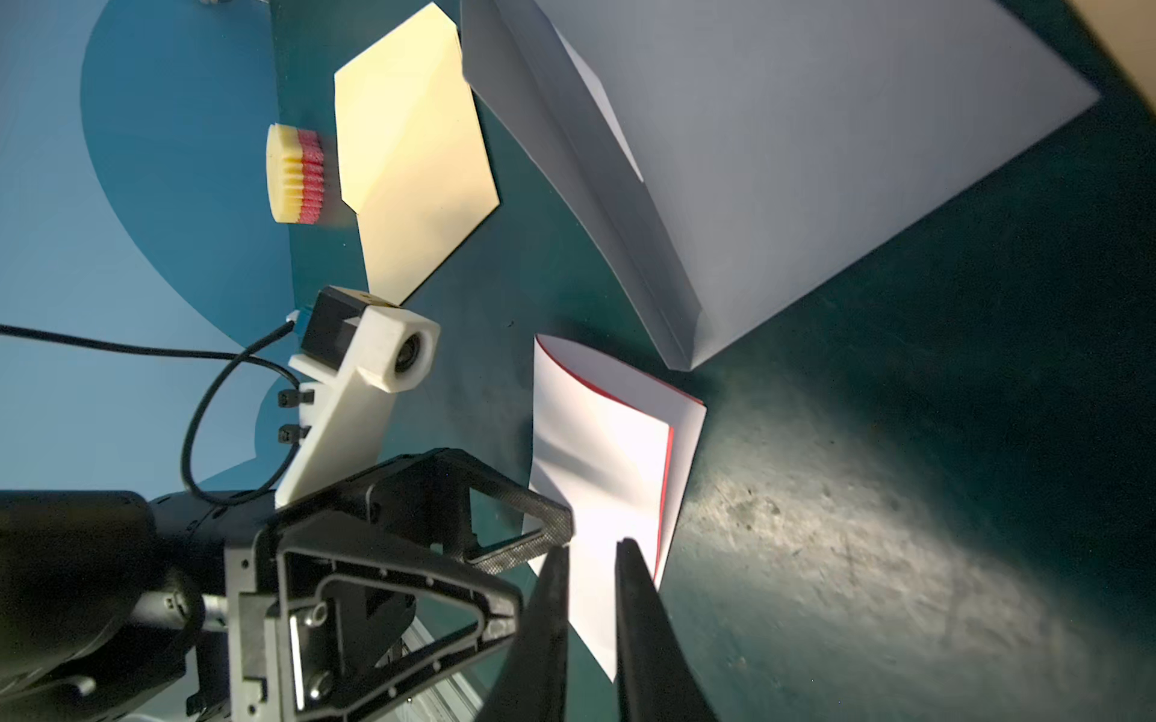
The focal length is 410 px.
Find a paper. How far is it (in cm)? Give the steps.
Pixel: (419, 191)
Endpoints: (381, 39), (437, 267)
Span in the image = √((437 − 381)² + (267 − 39)²) = 235 px
Actual span ≈ 17.9 cm
Depth = focal length × actual span / span in the image = 410 × 17.9 / 235 = 31.2 cm
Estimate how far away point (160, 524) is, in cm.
17.0
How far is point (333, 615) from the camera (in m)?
0.140
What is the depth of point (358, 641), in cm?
14.8
